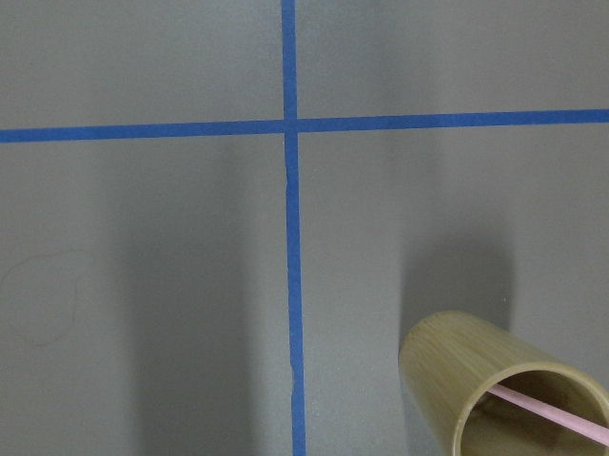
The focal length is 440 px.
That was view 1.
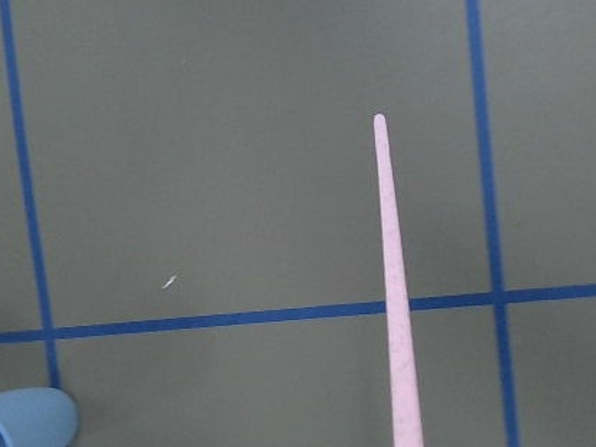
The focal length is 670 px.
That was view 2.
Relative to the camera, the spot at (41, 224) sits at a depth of 61.5 centimetres.
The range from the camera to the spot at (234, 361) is 57.2 centimetres.
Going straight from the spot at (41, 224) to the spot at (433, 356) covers 36.3 centimetres.
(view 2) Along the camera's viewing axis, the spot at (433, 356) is 52.8 centimetres out.
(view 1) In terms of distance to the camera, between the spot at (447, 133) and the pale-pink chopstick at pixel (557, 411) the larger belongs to the spot at (447, 133).
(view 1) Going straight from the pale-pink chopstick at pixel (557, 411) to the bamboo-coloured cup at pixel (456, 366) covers 5.0 centimetres.
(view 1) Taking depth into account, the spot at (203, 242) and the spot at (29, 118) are 16.2 centimetres apart.
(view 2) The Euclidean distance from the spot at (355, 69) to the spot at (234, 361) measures 26.4 centimetres.
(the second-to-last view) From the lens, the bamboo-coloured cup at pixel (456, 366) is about 23.9 centimetres away.
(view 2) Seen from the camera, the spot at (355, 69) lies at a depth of 54.4 centimetres.
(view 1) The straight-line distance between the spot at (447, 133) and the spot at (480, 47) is 6.8 centimetres.
